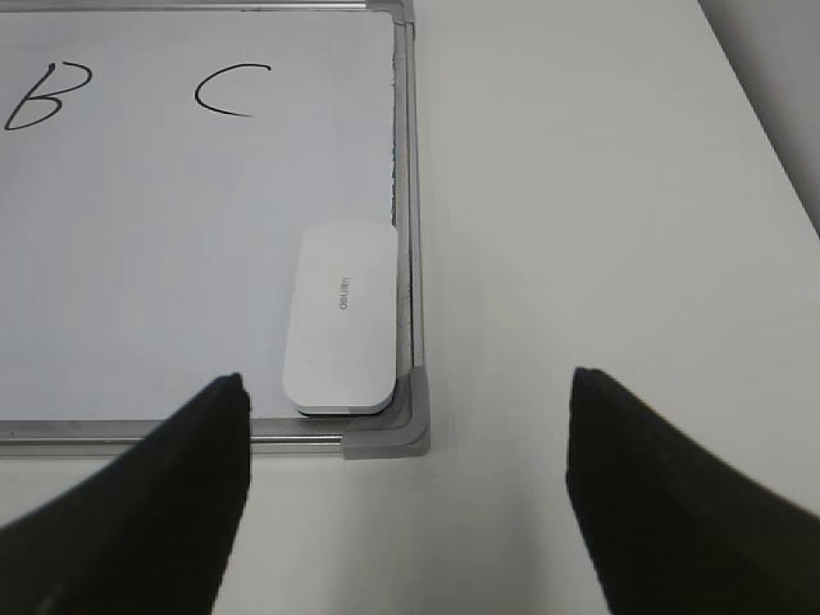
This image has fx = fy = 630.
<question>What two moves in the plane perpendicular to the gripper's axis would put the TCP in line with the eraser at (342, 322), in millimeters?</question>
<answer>Left by 34 mm / down by 103 mm</answer>
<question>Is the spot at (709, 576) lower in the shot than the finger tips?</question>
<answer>Yes</answer>
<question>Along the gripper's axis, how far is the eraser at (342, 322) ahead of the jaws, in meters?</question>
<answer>About 0.233 m</answer>
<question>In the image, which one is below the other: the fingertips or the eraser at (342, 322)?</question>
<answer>The fingertips</answer>
